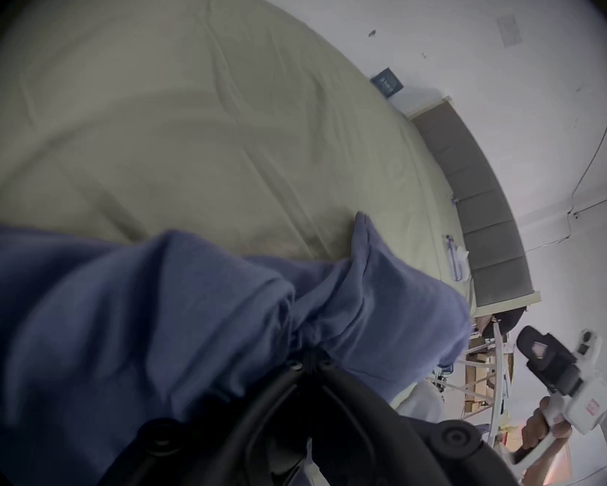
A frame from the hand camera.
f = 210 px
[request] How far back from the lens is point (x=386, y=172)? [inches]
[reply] 11.0 in
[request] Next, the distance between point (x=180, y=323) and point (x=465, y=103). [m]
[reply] 1.698 m
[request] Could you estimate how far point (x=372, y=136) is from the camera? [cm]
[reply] 29.4 cm
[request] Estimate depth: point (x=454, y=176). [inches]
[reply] 31.7 in
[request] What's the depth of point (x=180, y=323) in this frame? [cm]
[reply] 6.8 cm
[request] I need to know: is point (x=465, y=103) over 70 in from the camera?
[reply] no
